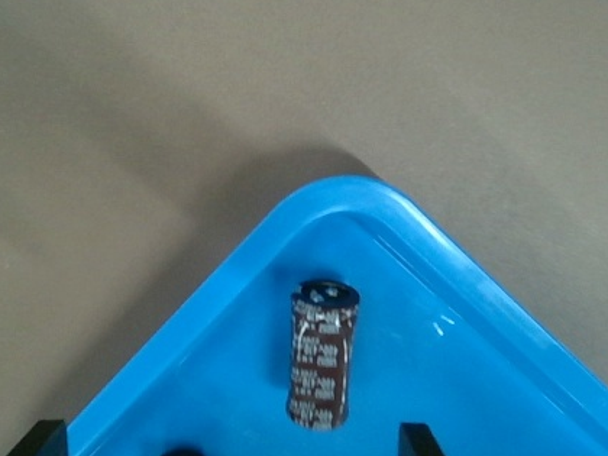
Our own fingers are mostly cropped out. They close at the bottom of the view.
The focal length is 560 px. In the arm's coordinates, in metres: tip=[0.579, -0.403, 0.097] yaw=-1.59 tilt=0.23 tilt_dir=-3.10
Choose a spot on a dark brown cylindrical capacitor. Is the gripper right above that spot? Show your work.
Dark brown cylindrical capacitor: pixel (326, 306)
Going straight down, the gripper lands at: (241, 308)
Gap right in the picture ≈ 0.036 m
Gap up in the picture ≈ 0.013 m
Picture right, in the arm's axes = (cos(yaw), sin(yaw)) = (cos(-1.59), sin(-1.59)) = (-0.019, -1.000)
Picture up, in the arm's axes = (-sin(yaw), cos(yaw)) = (1.000, -0.019)
Move = gap right · picture right + gap up · picture up = 0.036 · (-0.019, -1.000) + 0.013 · (1.000, -0.019) = (0.012, -0.036) m
Target = tip + move = (0.579, -0.403) + (0.012, -0.036) = (0.591, -0.439) m
Distance to move = √(0.012² + (-0.036)²) = 0.038 m
Lined up (within 0.02 m)? 0.038 ≥ 0.02, so no
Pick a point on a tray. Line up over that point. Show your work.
Tray: pixel (452, 356)
Going straight down, the gripper lands at: (241, 308)
Gap right in the picture ≈ 0.101 m
Gap up in the picture ≈ -0.028 m
Picture right, in the arm's axes = (cos(yaw), sin(yaw)) = (cos(-1.59), sin(-1.59)) = (-0.019, -1.000)
Picture up, in the arm's axes = (-sin(yaw), cos(yaw)) = (1.000, -0.019)
Move = gap right · picture right + gap up · picture up = 0.101 · (-0.019, -1.000) + (-0.028) · (1.000, -0.019) = (-0.030, -0.100) m
Target = tip + move = (0.579, -0.403) + (-0.030, -0.100) = (0.549, -0.503) m
Distance to move = √((-0.030)² + (-0.100)²) = 0.104 m
Lined up before the move (within 0.02 m)? 0.104 ≥ 0.02, so no
